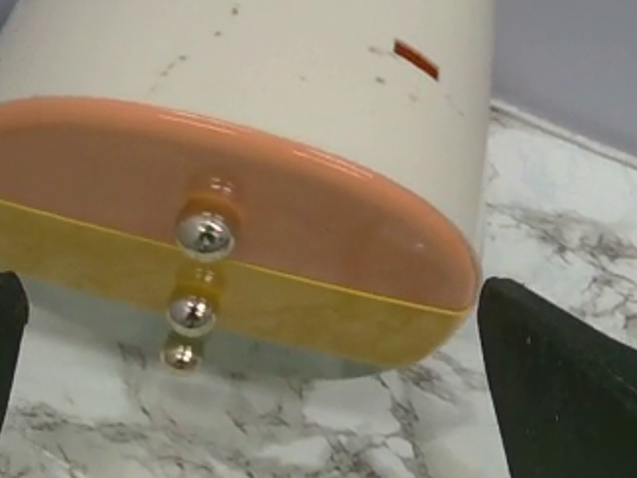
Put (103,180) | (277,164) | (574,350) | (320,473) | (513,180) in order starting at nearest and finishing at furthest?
(574,350), (277,164), (103,180), (320,473), (513,180)

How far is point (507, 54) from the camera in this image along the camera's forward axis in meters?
0.56

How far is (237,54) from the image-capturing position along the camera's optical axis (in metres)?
0.25

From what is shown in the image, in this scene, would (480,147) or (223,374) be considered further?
(223,374)

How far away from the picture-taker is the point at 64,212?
297 millimetres

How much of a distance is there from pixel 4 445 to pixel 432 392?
253 mm

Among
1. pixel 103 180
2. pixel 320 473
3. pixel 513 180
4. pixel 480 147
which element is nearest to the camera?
pixel 103 180

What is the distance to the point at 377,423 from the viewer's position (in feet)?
1.55

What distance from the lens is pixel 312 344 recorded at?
1.225ft

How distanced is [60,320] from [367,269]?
0.24 m

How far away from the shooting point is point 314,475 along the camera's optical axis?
1.487ft

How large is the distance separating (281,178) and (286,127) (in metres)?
0.02

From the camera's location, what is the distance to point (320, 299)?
32.5 cm

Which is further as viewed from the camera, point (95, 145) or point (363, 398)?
point (363, 398)

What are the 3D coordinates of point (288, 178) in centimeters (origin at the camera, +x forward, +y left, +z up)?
(25.1, 1.0, 2.0)

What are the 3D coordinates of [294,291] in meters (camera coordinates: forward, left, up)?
(0.321, 0.010, -0.021)

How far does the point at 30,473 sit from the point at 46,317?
0.09 metres

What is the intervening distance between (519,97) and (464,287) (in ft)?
1.07

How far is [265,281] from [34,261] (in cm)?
10.8

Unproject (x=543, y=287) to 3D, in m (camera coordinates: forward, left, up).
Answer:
(0.534, -0.152, -0.032)

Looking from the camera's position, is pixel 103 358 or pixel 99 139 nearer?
pixel 99 139

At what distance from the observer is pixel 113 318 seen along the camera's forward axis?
18.33 inches

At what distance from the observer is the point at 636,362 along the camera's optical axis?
102mm
